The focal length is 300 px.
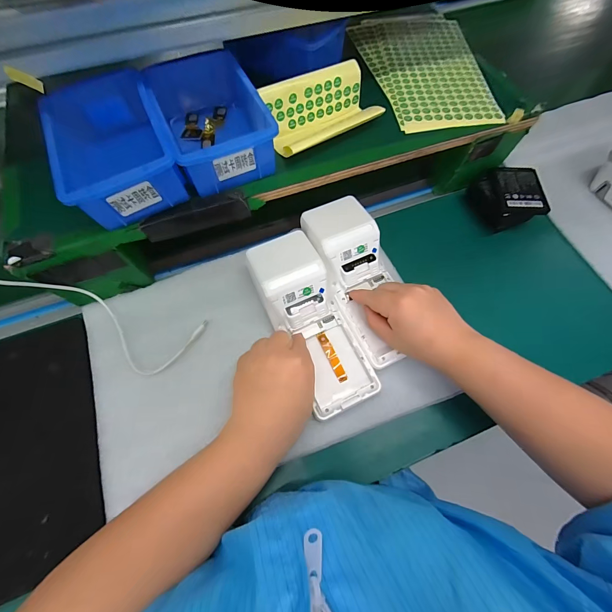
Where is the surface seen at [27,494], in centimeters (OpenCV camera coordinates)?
(-26.7, 18.2, 28.8)

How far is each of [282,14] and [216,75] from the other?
0.093 m

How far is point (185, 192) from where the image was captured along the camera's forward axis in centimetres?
29.2

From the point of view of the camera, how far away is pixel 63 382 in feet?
1.082

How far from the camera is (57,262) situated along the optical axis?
295 mm

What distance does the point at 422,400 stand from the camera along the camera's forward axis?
0.327 meters

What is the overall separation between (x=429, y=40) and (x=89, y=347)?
0.600 m

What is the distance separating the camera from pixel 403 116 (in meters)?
0.353

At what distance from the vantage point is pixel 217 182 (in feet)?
0.970

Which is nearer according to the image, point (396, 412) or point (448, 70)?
point (396, 412)

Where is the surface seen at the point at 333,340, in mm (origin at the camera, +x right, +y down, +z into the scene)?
(33, 41, 351)

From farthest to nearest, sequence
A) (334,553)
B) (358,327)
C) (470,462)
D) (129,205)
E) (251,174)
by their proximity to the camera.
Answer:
(470,462) > (358,327) > (251,174) > (129,205) > (334,553)

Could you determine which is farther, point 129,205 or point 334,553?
point 129,205

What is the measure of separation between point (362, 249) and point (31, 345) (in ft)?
1.292

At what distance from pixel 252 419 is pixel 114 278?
236 mm

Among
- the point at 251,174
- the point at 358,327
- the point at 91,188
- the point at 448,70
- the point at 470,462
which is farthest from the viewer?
the point at 470,462

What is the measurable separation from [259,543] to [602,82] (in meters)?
1.602

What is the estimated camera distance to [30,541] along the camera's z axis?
0.887 ft

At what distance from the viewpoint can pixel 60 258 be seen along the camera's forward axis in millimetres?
292

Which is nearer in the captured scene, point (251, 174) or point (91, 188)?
point (91, 188)

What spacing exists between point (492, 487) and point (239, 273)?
46.9 cm

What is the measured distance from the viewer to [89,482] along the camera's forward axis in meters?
0.294

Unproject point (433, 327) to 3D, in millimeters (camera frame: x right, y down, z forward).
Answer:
(123, 21, 286)
